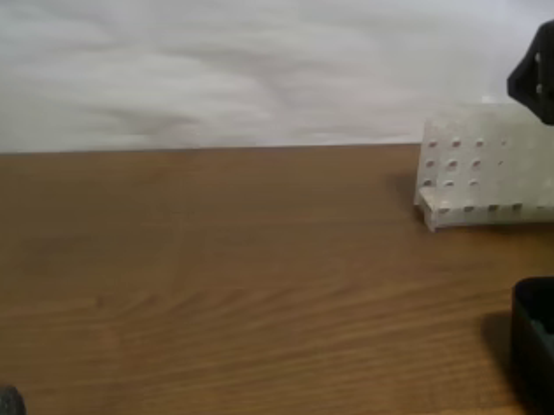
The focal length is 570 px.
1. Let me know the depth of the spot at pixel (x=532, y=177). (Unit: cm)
47.4 centimetres
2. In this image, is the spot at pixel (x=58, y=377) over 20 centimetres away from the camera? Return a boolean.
true
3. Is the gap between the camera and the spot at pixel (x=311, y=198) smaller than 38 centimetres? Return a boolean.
false
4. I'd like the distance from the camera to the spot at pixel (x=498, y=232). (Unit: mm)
487 millimetres
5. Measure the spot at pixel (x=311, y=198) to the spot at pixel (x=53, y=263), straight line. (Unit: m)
0.232 metres
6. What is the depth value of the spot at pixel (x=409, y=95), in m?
0.625 metres
